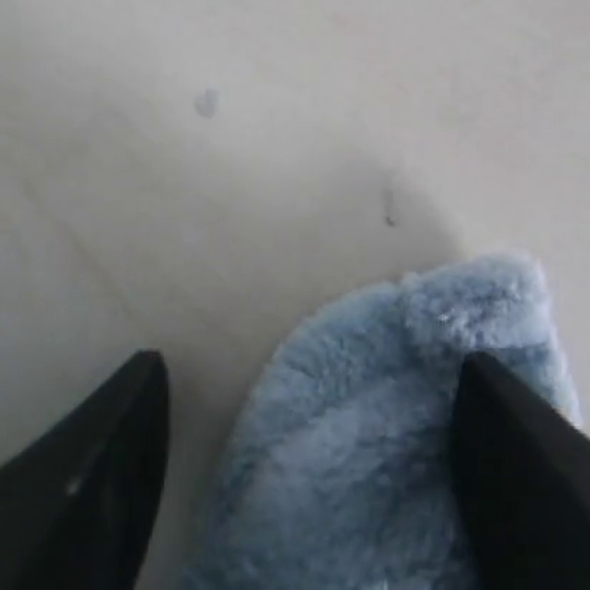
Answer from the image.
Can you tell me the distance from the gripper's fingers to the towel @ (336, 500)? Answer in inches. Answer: 0.6
